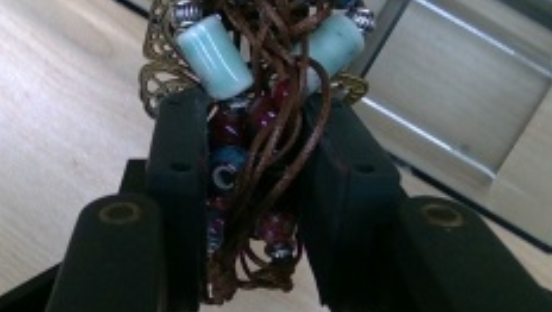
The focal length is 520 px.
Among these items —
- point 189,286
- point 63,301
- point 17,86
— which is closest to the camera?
point 63,301

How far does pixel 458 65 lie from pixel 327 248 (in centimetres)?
11.8

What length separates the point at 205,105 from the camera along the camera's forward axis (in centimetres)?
9.4

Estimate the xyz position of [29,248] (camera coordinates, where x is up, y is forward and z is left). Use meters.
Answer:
(-0.034, 0.180, 0.089)

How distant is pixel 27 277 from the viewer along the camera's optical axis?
181mm

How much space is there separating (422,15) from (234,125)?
10.4 cm

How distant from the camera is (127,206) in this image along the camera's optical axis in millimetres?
71

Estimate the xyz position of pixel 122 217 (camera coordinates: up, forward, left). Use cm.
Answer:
(-0.9, 7.0, 2.1)

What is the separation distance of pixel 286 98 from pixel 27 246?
133mm

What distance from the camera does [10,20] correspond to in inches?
6.62

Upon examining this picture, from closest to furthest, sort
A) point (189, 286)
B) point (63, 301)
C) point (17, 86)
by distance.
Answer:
point (63, 301)
point (189, 286)
point (17, 86)

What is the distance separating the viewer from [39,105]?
0.567ft

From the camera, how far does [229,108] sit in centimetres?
9.7

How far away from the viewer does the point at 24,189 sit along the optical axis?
177mm

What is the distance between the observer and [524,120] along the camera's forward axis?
183 mm

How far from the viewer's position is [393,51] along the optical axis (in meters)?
0.177

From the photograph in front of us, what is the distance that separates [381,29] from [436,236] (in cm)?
11.6

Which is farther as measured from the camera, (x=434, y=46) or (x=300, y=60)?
(x=434, y=46)

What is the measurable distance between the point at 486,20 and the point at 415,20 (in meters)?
0.023

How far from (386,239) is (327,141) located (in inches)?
0.71

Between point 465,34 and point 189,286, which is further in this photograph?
point 465,34

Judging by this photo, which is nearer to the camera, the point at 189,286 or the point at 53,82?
the point at 189,286

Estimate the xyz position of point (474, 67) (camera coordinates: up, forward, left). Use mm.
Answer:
(30, 179, -65)
